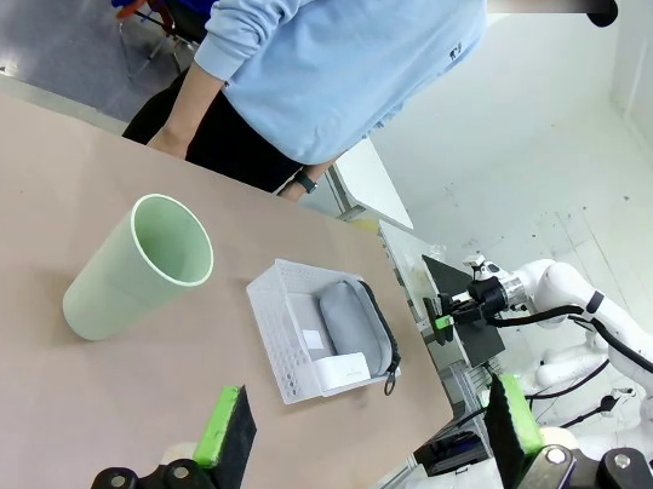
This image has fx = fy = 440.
Query: Compute the depth of the cup at pixel (137, 269) in camera coordinates. (Unit: cm) A rough figure will do.
Result: 32
Query: Are the camera and the point at (548, 213) separated by more than 200 centimetres? Answer yes or no.
Result: Yes
Query: Work out how far the point at (401, 311) is from the cup at pixel (137, 269). (Unit: cm) A rough figure will do.
Result: 95
Query: From the camera, how far is the point at (508, 171)? (Unit: cm) A rough figure will do.
Result: 332
Query: What's the camera depth reading for the point at (104, 88)? (Unit: cm) A rough figure will do.
Result: 194
